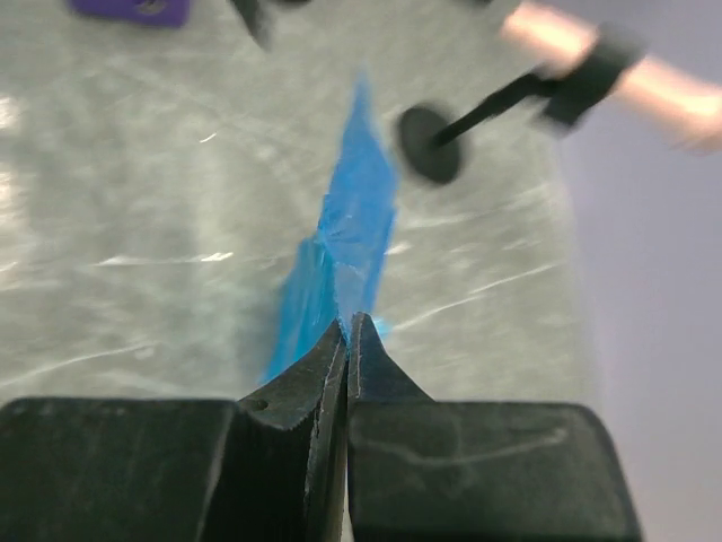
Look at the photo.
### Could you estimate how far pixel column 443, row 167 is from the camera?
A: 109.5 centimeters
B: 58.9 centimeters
B

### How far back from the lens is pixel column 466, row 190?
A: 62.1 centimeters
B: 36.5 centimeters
A

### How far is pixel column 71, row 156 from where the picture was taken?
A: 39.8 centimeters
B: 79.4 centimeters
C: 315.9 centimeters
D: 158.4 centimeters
A

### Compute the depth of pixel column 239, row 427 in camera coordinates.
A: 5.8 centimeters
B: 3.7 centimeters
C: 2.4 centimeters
B

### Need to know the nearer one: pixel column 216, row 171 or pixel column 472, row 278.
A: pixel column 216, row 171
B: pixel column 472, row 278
A

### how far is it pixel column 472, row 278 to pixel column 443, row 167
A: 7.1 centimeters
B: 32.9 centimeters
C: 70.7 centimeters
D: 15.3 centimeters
D

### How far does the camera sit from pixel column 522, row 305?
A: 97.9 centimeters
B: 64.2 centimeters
B

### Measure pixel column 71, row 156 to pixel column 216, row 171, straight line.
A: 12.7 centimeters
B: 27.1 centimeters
A

